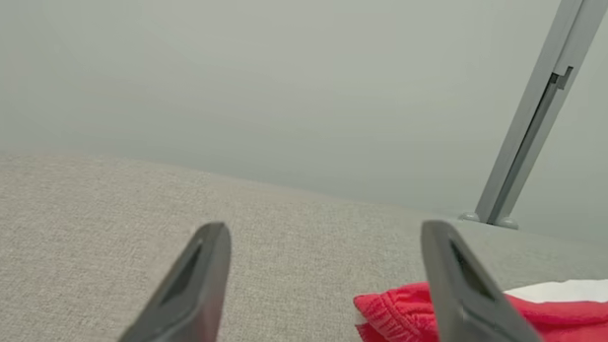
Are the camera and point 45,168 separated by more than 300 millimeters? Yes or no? Yes.
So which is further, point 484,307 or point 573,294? point 573,294
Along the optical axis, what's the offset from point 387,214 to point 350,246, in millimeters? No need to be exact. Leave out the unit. -69
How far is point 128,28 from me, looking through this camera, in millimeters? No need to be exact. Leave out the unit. 698
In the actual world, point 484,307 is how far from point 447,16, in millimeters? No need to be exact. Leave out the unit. 668
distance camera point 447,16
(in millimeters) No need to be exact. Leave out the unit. 676
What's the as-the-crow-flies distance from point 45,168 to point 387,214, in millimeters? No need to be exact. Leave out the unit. 319
